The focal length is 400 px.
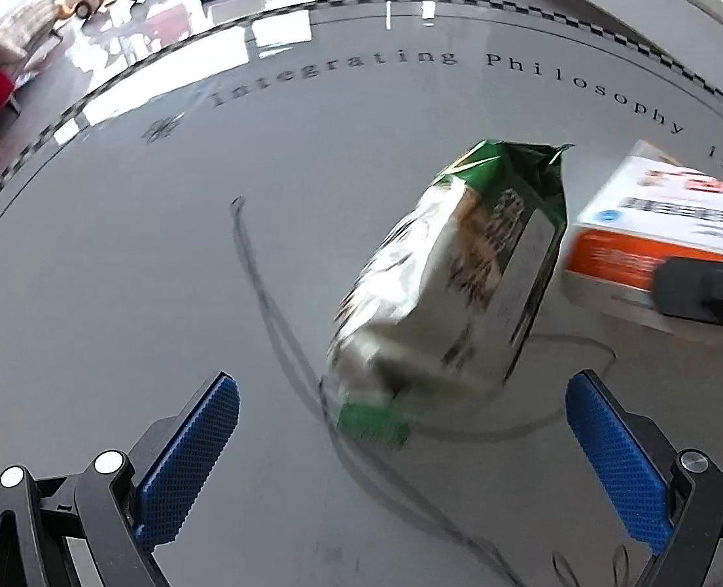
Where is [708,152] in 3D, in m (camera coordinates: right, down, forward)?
(0.235, -0.095, 0.188)

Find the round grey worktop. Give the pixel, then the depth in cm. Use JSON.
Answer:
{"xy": [140, 247], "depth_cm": 17.5}

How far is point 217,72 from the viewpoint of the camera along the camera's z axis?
0.244 meters

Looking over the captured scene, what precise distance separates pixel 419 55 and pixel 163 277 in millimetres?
210

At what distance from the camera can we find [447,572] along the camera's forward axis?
4.17 inches

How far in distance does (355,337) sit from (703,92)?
0.375m

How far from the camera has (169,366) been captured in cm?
14.7

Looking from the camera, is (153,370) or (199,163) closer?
(153,370)

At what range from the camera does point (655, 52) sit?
0.255m

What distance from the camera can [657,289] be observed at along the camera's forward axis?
0.314 ft

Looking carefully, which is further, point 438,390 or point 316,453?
point 316,453

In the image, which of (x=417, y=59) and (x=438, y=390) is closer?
(x=438, y=390)

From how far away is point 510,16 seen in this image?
270 mm

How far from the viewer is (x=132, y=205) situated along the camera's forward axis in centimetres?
18.9

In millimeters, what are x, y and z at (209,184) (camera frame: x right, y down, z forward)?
(-79, -54, 191)

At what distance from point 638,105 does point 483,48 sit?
0.391 feet

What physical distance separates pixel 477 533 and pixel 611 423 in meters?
0.062

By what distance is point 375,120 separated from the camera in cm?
20.5
